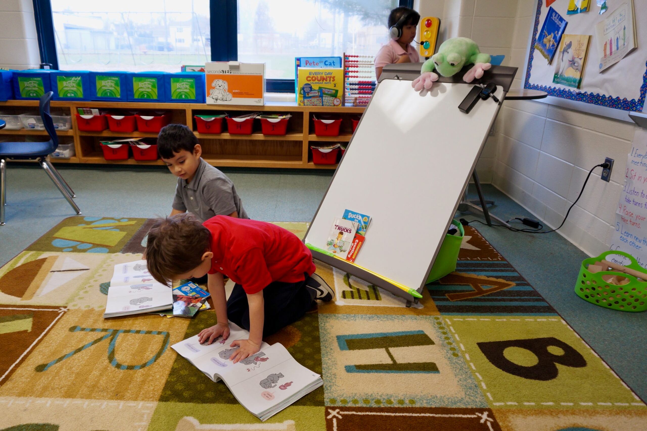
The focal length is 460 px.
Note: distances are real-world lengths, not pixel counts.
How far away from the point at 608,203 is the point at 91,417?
2.38 m

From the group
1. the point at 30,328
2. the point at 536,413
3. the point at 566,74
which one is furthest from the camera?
the point at 566,74

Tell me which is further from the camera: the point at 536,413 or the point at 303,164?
the point at 303,164

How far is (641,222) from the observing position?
206cm

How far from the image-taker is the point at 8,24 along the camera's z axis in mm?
3676

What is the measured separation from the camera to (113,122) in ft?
11.9

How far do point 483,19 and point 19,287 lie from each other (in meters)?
3.28

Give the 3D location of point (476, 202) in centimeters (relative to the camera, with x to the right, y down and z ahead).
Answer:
(103, -9, 313)

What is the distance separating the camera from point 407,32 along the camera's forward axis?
278 centimetres

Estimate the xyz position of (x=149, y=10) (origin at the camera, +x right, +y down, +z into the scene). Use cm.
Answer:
(-144, -170, 386)

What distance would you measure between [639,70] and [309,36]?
257 centimetres

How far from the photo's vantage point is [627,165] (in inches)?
85.0

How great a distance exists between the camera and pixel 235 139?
375cm

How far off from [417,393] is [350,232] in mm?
829

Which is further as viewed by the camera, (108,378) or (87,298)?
(87,298)

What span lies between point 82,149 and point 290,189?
175cm

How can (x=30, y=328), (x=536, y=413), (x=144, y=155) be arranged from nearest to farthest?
(x=536, y=413) → (x=30, y=328) → (x=144, y=155)

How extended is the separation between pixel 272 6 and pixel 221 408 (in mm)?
3442

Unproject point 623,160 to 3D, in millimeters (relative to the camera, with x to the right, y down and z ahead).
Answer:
(1436, -263, 2219)

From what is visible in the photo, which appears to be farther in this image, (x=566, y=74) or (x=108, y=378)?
(x=566, y=74)

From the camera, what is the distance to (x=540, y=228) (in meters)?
2.78

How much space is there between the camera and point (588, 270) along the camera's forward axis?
2.00 meters

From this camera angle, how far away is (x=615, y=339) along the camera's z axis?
5.59 feet
